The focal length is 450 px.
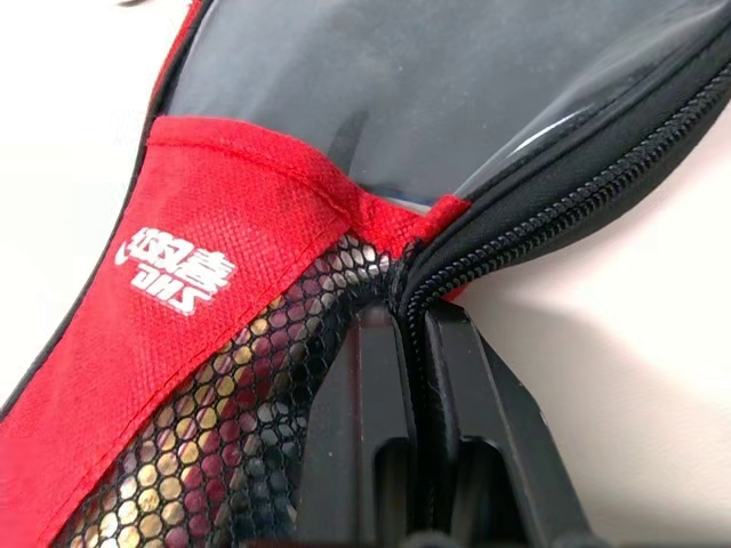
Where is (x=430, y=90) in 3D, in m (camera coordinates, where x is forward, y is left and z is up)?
(0.113, -0.018, 0.046)

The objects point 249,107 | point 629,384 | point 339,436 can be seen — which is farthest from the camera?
point 249,107

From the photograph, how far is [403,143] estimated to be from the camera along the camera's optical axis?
11.5cm

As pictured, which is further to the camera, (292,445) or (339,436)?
(292,445)

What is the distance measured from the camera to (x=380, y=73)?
12.1 cm

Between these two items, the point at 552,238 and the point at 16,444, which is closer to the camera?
the point at 552,238

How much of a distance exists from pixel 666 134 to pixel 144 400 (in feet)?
0.359

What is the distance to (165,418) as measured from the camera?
0.090m

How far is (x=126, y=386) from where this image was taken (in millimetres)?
95

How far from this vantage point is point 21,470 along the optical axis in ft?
0.331

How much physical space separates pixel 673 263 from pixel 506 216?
0.038 m

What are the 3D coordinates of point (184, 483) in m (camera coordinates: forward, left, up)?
(0.086, 0.034, -0.040)

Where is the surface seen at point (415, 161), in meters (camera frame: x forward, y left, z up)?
(0.112, -0.014, 0.028)

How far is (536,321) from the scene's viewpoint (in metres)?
0.094

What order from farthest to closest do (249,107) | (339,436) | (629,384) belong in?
(249,107), (629,384), (339,436)

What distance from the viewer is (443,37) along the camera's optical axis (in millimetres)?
114

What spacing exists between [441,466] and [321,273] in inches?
1.86

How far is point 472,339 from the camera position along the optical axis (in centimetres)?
7.4

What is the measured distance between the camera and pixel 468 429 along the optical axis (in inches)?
2.41

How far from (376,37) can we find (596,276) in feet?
0.280

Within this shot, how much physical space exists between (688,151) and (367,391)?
71 mm

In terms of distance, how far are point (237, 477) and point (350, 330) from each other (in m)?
0.036
